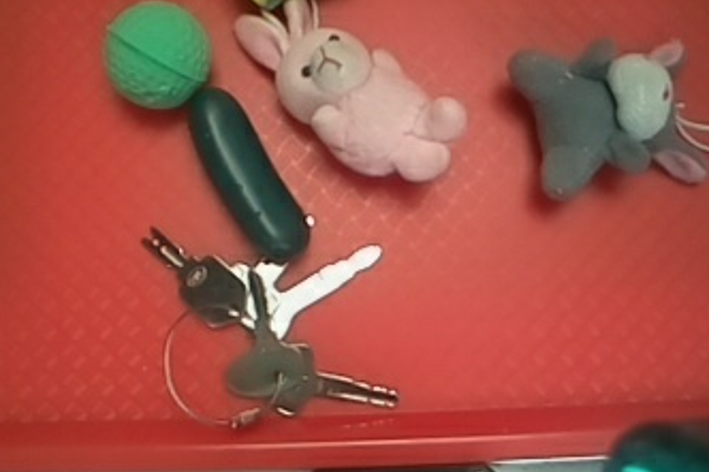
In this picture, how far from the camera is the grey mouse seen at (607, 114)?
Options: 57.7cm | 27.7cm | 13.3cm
27.7cm

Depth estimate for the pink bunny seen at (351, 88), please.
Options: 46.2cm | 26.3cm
26.3cm

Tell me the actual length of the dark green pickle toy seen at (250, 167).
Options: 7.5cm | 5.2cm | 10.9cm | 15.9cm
7.5cm

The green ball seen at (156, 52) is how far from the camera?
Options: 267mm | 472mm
267mm

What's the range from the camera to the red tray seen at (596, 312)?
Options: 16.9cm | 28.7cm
28.7cm

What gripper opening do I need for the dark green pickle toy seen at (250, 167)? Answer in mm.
23mm

